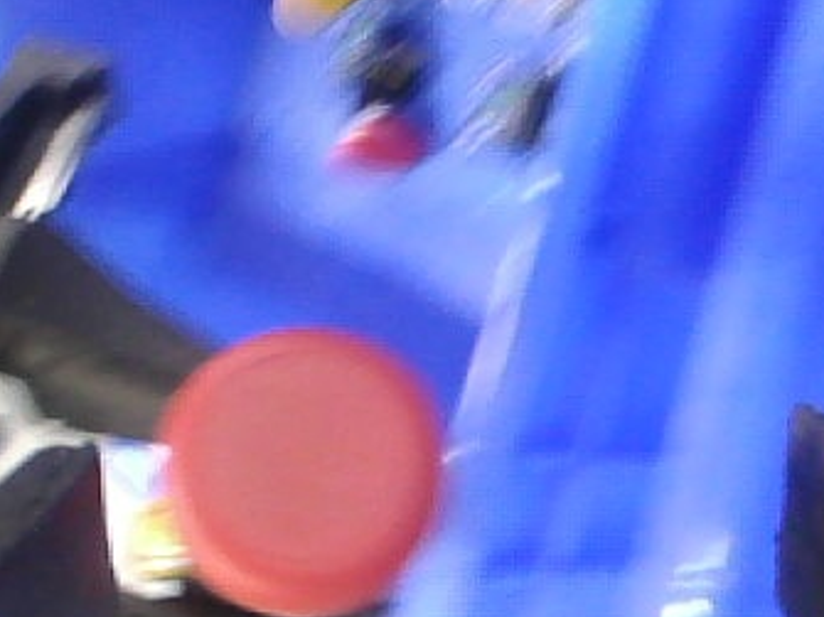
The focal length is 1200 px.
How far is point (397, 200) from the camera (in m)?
0.512
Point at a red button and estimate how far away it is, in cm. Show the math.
Pixel: (298, 436)
Edges: (168, 474), (439, 474)
Size in the image = 439 - 168 = 271 px
Actual size: about 3.2 cm
Depth = focal length * actual size / size in the image = 1200 * 3.2 / 271 = 14.2 cm
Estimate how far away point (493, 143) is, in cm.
47.5
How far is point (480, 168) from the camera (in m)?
0.481
